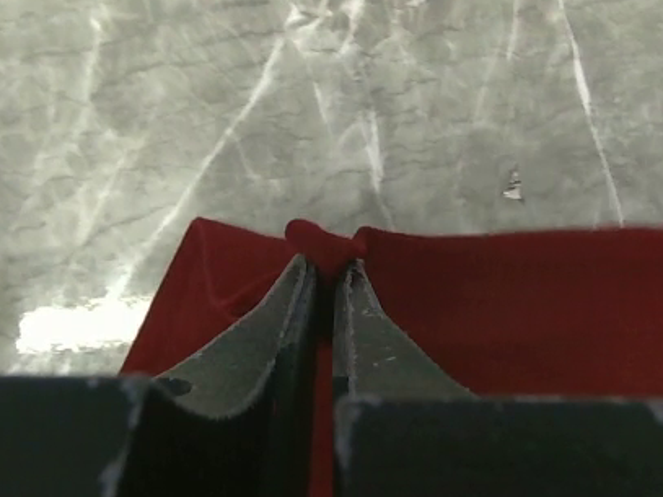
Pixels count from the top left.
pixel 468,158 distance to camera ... 0.258 m
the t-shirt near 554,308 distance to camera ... 0.244 m
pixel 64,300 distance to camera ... 0.229 m
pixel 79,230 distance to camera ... 0.231 m
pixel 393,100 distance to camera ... 0.254 m
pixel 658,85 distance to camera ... 0.276 m
